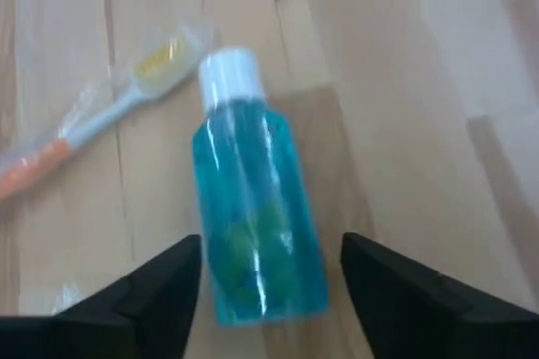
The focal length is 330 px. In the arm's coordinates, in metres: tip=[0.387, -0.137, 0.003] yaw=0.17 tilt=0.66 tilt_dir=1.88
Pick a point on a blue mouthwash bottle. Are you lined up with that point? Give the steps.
Blue mouthwash bottle: pixel (259, 231)
Spot straight below the gripper: (276, 245)
Error right in the picture ~ -0.005 m
Error up in the picture ~ 0.002 m
Picture right, in the arm's axes = (cos(yaw), sin(yaw)) = (cos(0.17), sin(0.17)) = (0.986, 0.169)
Picture up, in the arm's axes = (-sin(yaw), cos(yaw)) = (-0.169, 0.986)
Move = error right * picture right + error up * picture up = -0.005 * (0.986, 0.169) + 0.002 * (-0.169, 0.986) = (-0.005, 0.001) m
New position = tip + move = (0.387, -0.137) + (-0.005, 0.001) = (0.382, -0.136) m
Distance to move = sqrt((-0.005)**2 + 0.001**2) = 0.005 m
Lined up (within 0.02 m)? 0.005 < 0.02, so yes
